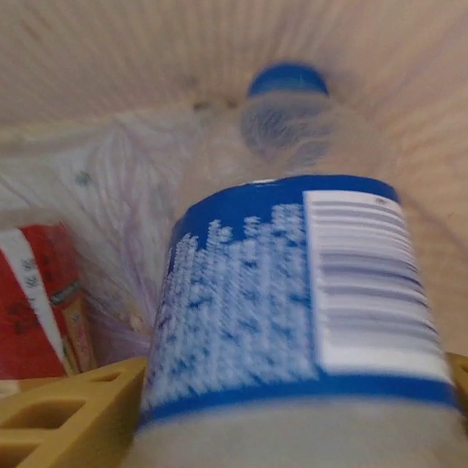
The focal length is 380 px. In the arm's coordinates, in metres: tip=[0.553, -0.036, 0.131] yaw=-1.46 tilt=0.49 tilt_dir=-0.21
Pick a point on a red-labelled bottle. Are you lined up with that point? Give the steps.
Red-labelled bottle: pixel (25, 302)
Going straight down, the gripper lands at: (286, 370)
Gap right in the image ≈ -0.082 m
Gap up in the image ≈ 0.009 m
Image right, in the arm's axes = (cos(yaw), sin(yaw)) = (cos(-1.46), sin(-1.46)) = (0.111, -0.994)
Image up, in the arm's axes = (-sin(yaw), cos(yaw)) = (0.994, 0.111)
Move = gap right × image right + gap up × image up = -0.082 × (0.111, -0.994) + 0.009 × (0.994, 0.111) = (0.000, 0.083) m
Goal = tip + move = (0.553, -0.036) + (0.000, 0.083) = (0.553, 0.047) m
Length of the move = √(0.000² + 0.083²) = 0.083 m
Lined up (within 0.02 m)? 0.083 ≥ 0.02, so no
